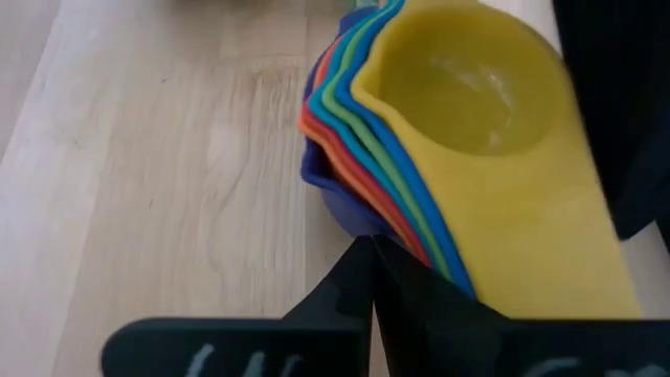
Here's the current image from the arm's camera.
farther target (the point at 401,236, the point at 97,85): The point at 97,85.
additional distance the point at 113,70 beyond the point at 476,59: 7 cm.
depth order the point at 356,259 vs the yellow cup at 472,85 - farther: The yellow cup at 472,85.
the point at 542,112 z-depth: 10 cm.
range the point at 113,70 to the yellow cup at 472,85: 18 cm.
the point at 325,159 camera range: 11 cm.
